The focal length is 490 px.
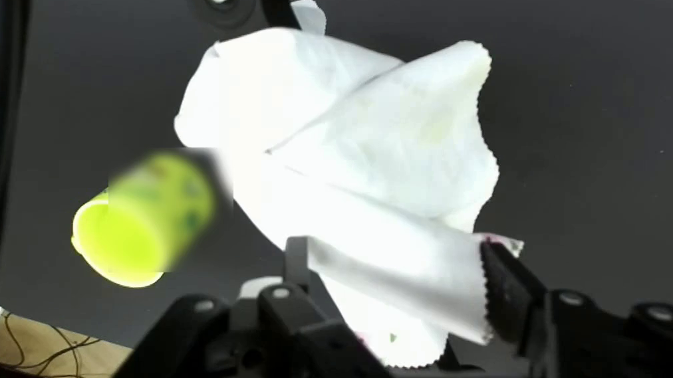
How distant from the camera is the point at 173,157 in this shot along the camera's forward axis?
46.8 centimetres

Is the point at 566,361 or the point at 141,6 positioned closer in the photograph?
the point at 566,361

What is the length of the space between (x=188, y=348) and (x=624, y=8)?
1.186 ft

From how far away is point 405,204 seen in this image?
0.17 metres

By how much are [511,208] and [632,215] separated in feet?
0.29

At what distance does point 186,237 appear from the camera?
439mm

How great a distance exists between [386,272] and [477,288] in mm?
30

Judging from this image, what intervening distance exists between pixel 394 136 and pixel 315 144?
0.03 metres

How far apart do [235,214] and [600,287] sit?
0.34m

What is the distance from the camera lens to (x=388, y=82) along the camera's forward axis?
16.8 centimetres

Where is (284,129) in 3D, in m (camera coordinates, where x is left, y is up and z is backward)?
(0.018, 0.020, -0.165)

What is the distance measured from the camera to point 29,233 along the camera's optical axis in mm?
576

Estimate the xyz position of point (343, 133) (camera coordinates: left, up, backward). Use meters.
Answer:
(-0.002, 0.019, -0.164)

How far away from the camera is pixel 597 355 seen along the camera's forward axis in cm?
9.6

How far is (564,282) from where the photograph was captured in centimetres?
44.2

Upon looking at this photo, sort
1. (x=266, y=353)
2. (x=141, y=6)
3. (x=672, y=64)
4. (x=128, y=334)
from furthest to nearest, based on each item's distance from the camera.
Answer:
(x=128, y=334), (x=141, y=6), (x=672, y=64), (x=266, y=353)

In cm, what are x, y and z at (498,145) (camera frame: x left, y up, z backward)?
(-12.8, 3.4, -39.8)

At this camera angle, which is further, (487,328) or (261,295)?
(487,328)

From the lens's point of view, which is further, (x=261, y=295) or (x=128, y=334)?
(x=128, y=334)

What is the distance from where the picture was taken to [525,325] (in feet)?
0.44

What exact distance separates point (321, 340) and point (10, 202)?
1.967 ft

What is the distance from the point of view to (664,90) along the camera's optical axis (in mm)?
358

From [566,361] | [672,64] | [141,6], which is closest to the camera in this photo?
[566,361]
